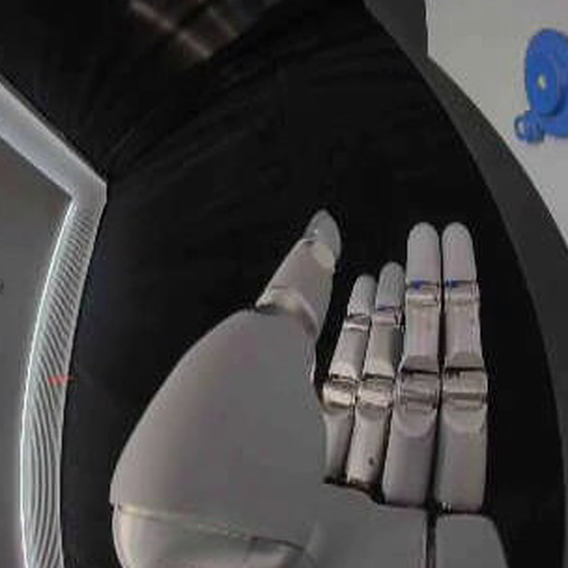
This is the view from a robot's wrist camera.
### 10 inches: is the spot at <400, 109> farther than that from the camera?
1) No
2) Yes
2

### From where this photo was taken, how far away is the spot at <247, 284>?
1) 117.2 inches
2) 57.6 inches
3) 28.4 inches
4) 238.3 inches
3

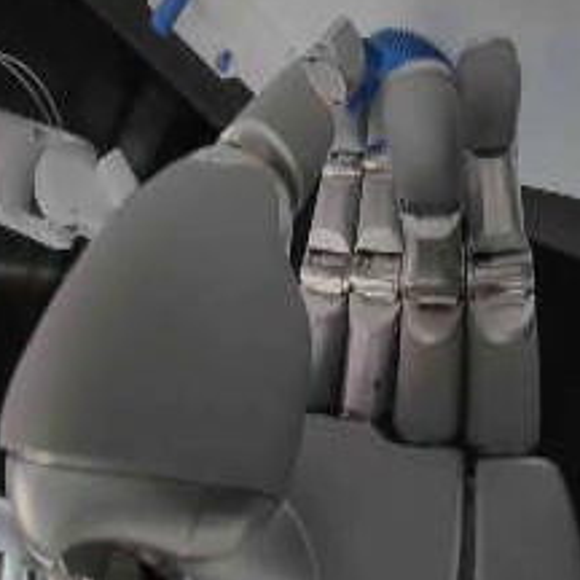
### 2.7 inches: is the spot at <511, 9> farther than that from the camera?
1) No
2) Yes
2

### From where this photo was taken, how far away is the spot at <444, 4>?
1) 16.5 inches
2) 4.6 inches
3) 2.5 inches
4) 8.7 inches
2

